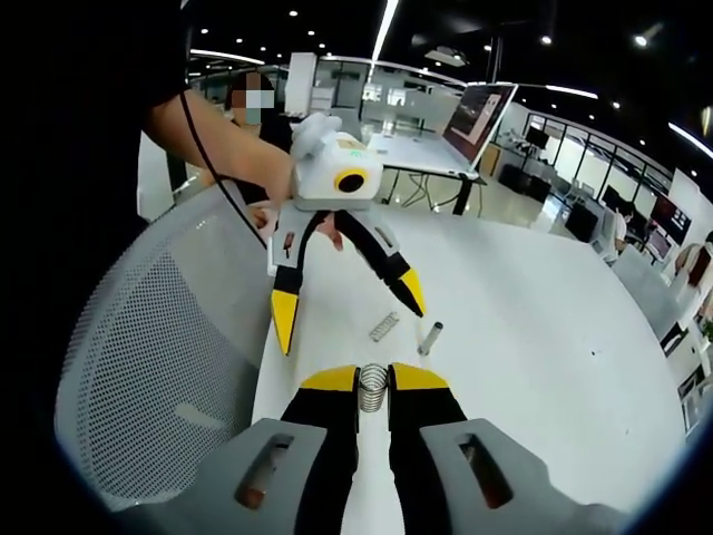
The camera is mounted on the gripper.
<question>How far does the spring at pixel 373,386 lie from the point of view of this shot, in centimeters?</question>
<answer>11.2 cm</answer>
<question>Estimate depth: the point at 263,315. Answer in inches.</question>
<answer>11.8 in</answer>
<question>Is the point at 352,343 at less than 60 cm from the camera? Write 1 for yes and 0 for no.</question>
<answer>1</answer>
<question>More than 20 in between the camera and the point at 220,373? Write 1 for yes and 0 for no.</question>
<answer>0</answer>
